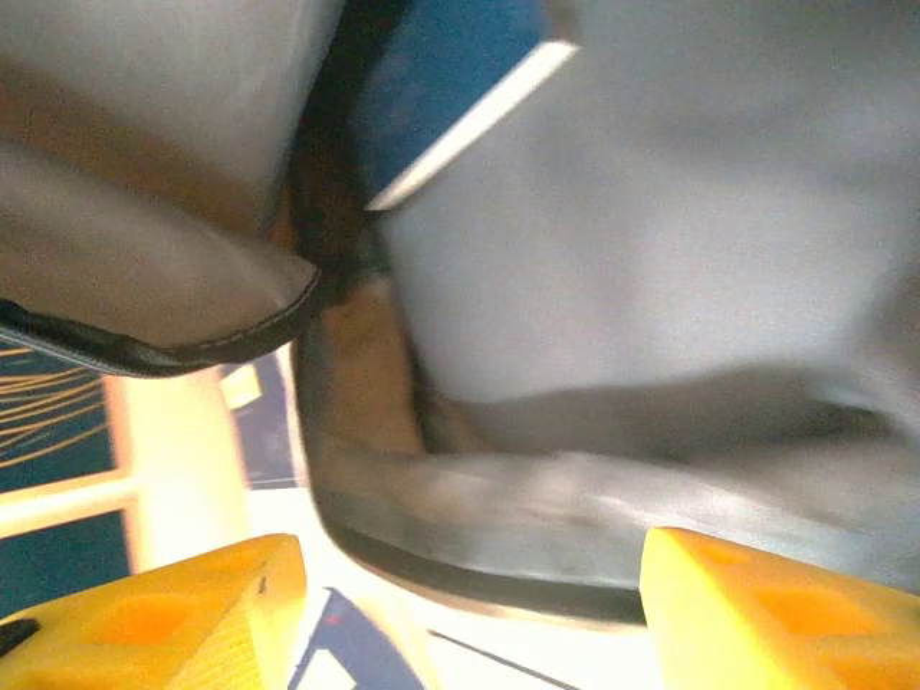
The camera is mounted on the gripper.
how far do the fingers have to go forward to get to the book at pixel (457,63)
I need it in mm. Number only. 182
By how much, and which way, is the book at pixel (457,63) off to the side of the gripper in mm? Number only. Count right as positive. -3
